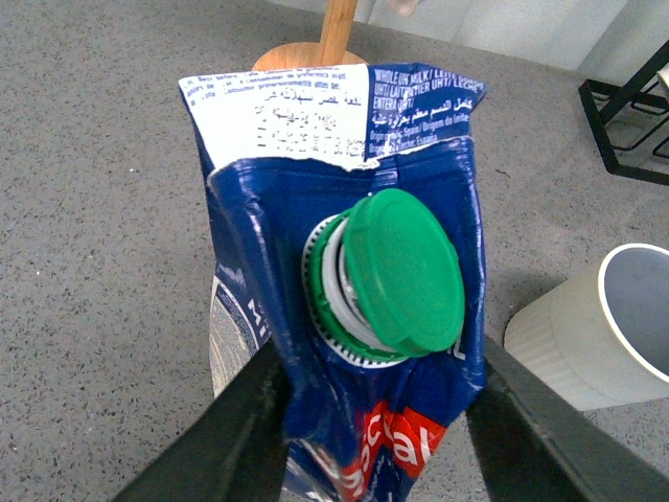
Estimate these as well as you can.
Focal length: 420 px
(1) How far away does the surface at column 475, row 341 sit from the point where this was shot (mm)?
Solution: 77
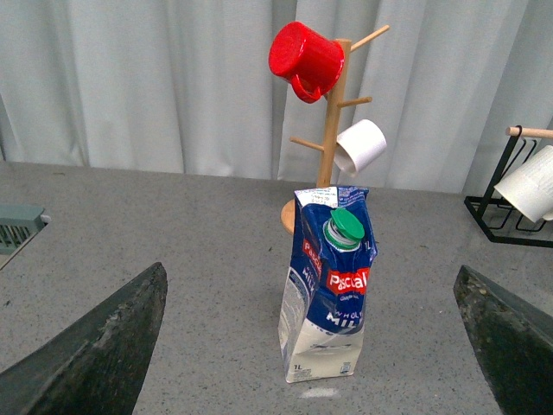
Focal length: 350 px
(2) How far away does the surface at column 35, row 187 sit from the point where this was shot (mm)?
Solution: 647
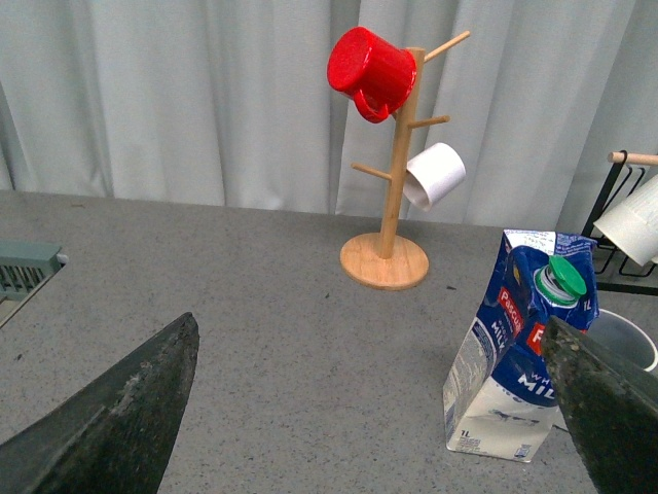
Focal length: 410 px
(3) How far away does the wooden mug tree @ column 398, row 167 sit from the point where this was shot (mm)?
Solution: 513
